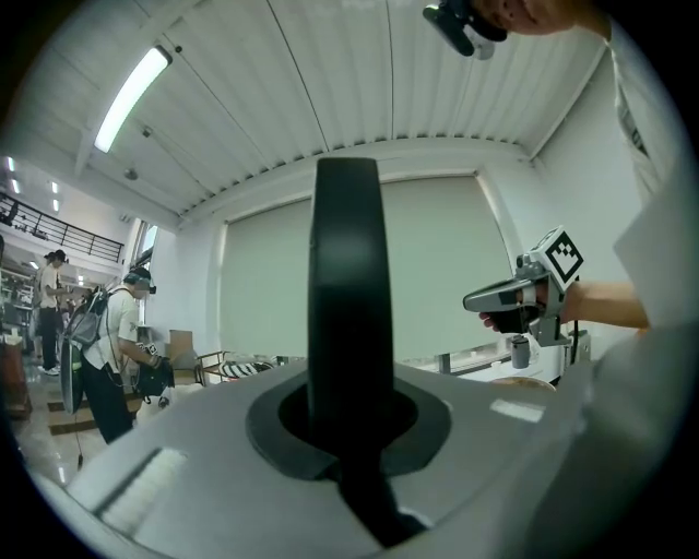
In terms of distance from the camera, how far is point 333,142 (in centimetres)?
153.6

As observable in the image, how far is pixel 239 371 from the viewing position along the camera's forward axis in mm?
1128

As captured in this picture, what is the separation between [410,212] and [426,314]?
1.078m

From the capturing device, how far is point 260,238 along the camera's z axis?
1.951 m

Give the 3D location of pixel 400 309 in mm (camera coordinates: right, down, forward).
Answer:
(493, 305, 1485)

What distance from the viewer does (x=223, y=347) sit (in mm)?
1766

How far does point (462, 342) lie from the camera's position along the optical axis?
51.69 inches

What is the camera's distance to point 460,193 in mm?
1584

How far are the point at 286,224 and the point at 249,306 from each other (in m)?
1.093

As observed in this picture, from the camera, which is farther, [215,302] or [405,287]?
[215,302]

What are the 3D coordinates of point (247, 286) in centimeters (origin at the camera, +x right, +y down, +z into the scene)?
(-123.4, 11.9, 185.2)

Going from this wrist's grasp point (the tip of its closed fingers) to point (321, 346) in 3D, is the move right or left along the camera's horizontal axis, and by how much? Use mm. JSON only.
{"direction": "left", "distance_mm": 18}

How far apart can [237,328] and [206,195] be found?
2.027 m

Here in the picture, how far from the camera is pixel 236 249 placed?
6.587 feet

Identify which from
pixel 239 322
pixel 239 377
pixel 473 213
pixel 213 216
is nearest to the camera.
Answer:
pixel 239 377

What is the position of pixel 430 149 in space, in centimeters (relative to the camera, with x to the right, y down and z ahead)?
(92.5, -142.6, 144.4)

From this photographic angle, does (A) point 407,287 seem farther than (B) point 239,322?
No

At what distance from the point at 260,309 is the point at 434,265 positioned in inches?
75.95

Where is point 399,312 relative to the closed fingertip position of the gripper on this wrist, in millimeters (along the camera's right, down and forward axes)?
(474, 281, 1370)

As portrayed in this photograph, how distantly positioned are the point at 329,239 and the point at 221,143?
229.3 cm

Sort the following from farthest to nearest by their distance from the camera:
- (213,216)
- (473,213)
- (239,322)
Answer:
(213,216) > (239,322) > (473,213)

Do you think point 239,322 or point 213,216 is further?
point 213,216

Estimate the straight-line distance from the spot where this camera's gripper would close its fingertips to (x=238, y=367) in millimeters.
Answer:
1581

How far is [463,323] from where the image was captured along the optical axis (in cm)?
134.4

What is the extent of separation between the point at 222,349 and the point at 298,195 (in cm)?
223.3

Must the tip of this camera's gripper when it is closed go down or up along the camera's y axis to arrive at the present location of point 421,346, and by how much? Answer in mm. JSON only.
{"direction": "down", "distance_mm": 591}

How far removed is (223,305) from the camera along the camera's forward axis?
74.13 inches
